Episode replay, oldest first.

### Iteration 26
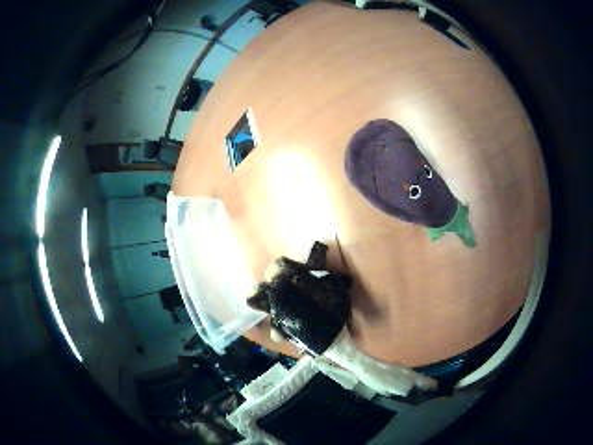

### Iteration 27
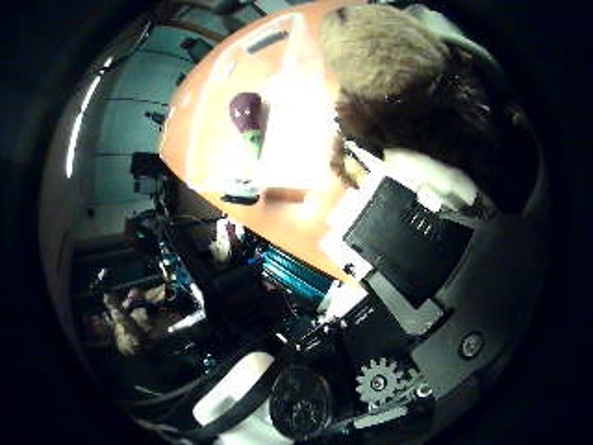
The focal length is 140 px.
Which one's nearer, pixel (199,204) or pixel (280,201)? Closer: pixel (280,201)
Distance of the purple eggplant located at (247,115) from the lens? About 11.9 inches.
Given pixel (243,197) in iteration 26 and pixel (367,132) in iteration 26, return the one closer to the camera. Going with pixel (367,132) in iteration 26.
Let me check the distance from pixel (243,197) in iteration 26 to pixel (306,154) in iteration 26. Roughly 8.3 inches in a straight line.
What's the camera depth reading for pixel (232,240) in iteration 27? Estimated at 46.5 inches.
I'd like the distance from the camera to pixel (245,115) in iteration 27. Maybe 11.9 inches.
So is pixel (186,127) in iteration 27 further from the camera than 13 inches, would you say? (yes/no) Yes
